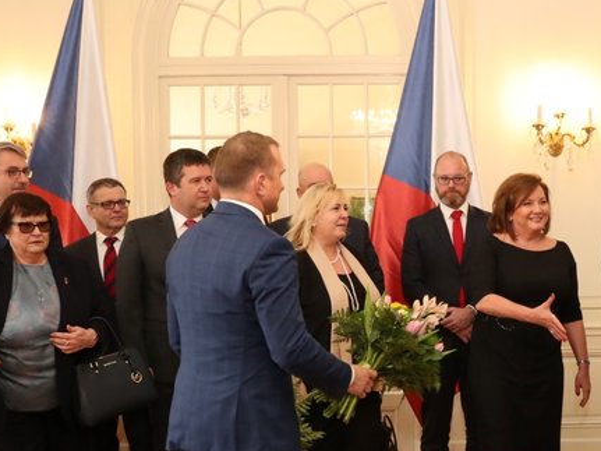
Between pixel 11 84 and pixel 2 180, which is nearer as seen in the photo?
pixel 2 180

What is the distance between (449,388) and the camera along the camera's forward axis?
5.29 m

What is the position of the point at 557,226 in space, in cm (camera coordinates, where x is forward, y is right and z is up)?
(676, 173, 0)

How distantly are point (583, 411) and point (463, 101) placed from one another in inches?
88.2

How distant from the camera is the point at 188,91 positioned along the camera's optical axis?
7278 mm

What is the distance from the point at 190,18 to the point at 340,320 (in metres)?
3.85

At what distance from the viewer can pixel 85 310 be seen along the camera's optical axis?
14.5 feet

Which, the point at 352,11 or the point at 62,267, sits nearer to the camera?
the point at 62,267

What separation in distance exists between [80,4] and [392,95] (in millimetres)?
2096

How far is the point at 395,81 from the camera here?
7.14m

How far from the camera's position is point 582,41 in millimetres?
6783

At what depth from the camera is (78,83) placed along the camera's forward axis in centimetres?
654

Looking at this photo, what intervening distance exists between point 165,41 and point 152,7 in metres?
0.23

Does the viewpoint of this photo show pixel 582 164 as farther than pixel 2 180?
Yes

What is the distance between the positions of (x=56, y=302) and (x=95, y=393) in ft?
1.39

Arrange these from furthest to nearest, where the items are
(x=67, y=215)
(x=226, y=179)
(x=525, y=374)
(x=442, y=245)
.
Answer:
(x=67, y=215)
(x=442, y=245)
(x=525, y=374)
(x=226, y=179)

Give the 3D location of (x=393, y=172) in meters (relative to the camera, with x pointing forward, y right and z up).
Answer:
(6.24, 0.57, 0.32)

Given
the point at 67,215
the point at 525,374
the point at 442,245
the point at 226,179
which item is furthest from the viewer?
the point at 67,215

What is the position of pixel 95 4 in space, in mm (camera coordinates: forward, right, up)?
(7187, -1349, 1458)

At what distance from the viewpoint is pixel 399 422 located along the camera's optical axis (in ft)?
23.0

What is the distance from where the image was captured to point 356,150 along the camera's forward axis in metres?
7.19

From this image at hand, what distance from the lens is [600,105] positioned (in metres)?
6.75

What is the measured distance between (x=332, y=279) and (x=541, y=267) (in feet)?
2.93
